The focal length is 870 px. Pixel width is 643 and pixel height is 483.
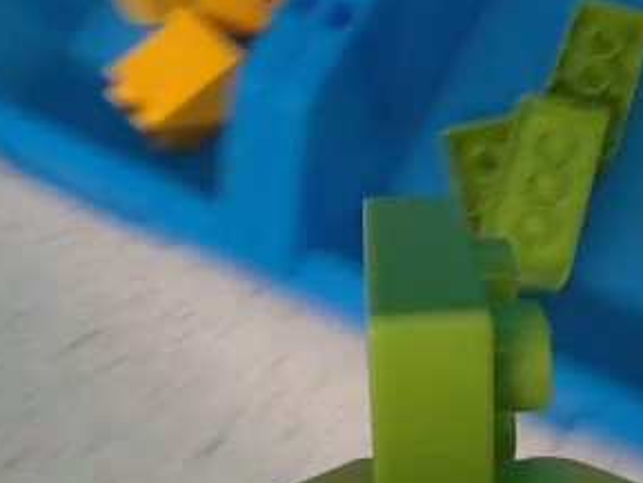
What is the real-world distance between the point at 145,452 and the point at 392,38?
16.9 cm

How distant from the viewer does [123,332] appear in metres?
0.338

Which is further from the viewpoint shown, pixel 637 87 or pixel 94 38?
pixel 94 38

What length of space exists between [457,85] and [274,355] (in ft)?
0.417

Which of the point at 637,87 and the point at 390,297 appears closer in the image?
the point at 390,297

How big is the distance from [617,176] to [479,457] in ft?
0.904

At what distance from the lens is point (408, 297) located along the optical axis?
0.071m

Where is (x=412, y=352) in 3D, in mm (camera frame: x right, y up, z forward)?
(7, -9, 68)

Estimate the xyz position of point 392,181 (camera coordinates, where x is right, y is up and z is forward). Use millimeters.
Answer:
(28, 23, 334)

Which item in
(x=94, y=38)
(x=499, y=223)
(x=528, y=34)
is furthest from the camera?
(x=94, y=38)

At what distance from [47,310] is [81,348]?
21 millimetres

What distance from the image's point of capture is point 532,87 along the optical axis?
1.118 ft

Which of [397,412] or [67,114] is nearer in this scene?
[397,412]

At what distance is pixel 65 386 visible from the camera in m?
0.335

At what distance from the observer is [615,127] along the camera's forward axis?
1.024 ft

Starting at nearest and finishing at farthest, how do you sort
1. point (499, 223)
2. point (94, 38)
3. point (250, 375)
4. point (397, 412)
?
point (397, 412) → point (499, 223) → point (250, 375) → point (94, 38)

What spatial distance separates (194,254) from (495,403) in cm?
27.4

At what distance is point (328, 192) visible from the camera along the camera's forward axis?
0.273 m

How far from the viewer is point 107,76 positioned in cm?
37.1

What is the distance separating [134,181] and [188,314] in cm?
6.4

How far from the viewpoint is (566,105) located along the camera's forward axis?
0.975 ft

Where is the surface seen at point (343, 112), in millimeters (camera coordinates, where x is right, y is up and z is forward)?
(7, 38, 256)

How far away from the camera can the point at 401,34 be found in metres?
0.273
